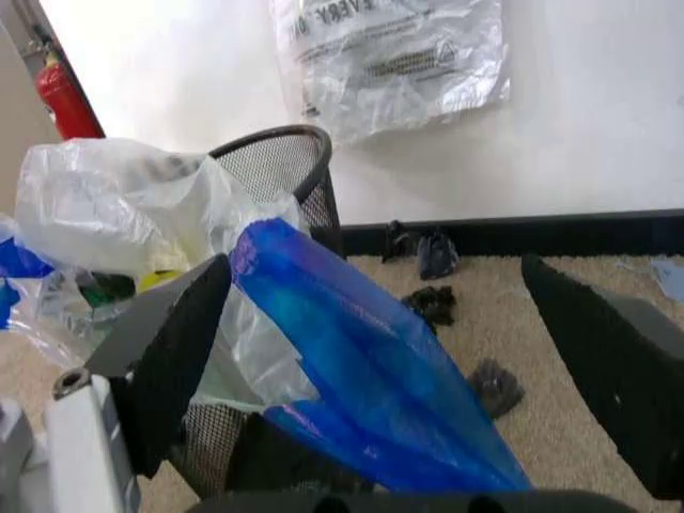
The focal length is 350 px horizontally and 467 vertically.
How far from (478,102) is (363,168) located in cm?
21.1

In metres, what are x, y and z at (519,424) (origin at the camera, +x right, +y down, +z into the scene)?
(0.188, 0.131, 0.360)

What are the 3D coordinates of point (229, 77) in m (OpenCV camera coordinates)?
(-0.200, -0.246, 0.623)

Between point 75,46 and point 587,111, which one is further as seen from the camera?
point 75,46

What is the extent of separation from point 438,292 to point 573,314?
433 millimetres

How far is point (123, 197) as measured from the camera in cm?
18.6

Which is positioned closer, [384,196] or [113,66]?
[384,196]

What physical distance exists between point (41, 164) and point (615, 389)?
0.927 ft

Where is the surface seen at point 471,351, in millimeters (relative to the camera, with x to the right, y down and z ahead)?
(169, 89, 443)

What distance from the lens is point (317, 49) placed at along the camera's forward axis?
0.419 meters

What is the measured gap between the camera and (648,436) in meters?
0.074

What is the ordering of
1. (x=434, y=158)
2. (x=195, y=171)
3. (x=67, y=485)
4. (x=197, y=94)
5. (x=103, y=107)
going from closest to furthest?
(x=67, y=485) → (x=195, y=171) → (x=434, y=158) → (x=197, y=94) → (x=103, y=107)

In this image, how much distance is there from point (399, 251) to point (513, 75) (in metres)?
0.269

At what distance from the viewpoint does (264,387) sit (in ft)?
0.591

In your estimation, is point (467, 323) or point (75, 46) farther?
point (75, 46)

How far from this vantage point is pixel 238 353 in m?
0.186

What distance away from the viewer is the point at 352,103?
1.411 feet

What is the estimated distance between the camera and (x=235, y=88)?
2.059 feet

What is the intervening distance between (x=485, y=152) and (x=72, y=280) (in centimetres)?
47.2

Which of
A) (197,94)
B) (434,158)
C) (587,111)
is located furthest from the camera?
(197,94)

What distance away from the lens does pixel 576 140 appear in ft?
1.402

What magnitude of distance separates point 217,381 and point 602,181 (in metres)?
0.485

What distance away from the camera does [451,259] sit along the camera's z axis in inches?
21.58
